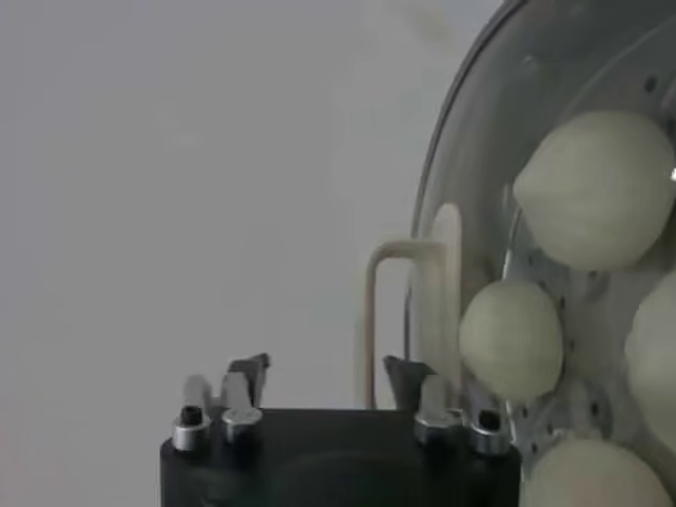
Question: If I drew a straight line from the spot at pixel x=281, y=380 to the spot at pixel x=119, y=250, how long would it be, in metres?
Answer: 0.233

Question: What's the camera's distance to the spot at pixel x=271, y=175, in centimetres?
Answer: 51.1

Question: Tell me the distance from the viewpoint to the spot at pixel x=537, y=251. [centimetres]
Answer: 30.1

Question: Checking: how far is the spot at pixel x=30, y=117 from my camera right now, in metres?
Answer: 0.478

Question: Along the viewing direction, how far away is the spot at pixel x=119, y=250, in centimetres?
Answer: 48.5

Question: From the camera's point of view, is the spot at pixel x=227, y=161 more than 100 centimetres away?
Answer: no

